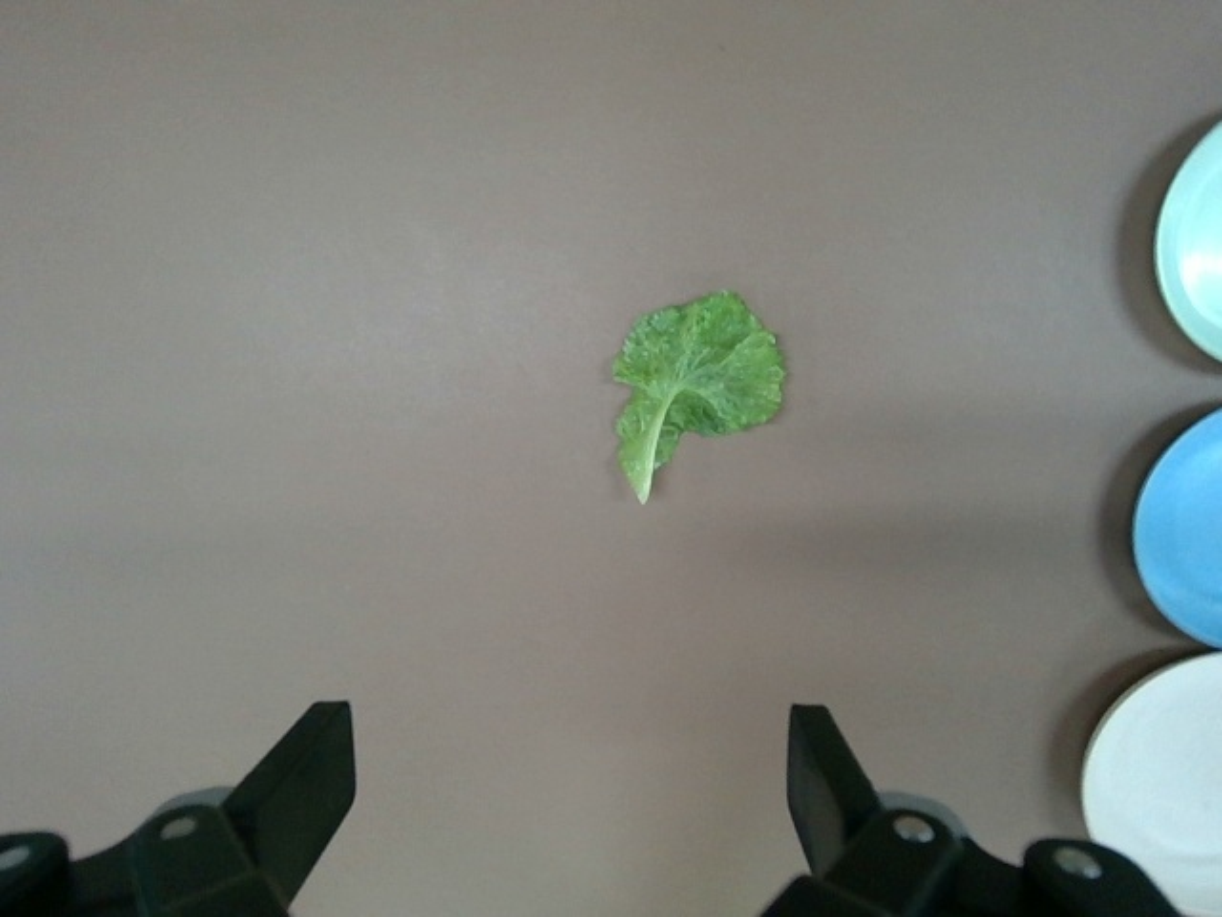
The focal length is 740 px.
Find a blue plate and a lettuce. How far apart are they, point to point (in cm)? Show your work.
Blue plate: at (1177, 520), depth: about 57.1 cm
Lettuce: at (701, 363), depth: about 57.7 cm
Offset across the image: about 39.0 cm
Depth offset = 57.7 - 57.1 = 0.6 cm
Total distance = sqrt(offset across the image^2 + depth offset^2) = sqrt(39.0^2 + 0.6^2) = 39.0 cm
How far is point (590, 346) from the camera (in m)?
0.595
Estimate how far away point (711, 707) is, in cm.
62.8
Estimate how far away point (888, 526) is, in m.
0.598
